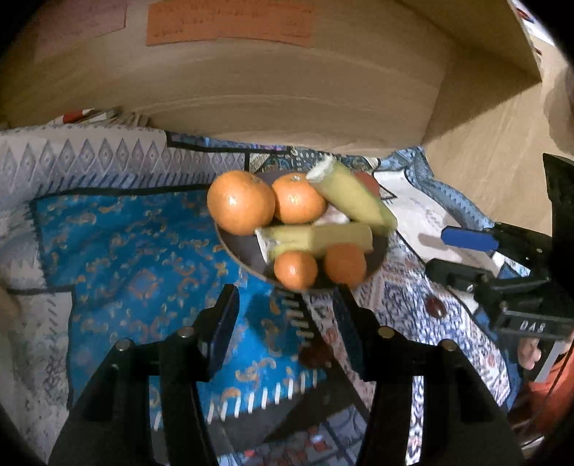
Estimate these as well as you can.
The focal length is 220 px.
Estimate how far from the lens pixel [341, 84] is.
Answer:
0.273 m
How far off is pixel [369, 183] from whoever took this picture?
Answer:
0.248 m
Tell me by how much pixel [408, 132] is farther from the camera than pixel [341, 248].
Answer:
0.199 m
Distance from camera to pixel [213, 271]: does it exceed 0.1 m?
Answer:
Yep
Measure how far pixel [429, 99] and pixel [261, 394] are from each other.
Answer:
0.532 m
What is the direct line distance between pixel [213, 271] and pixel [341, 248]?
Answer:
0.114 m
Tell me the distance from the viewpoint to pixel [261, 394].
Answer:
0.126 m
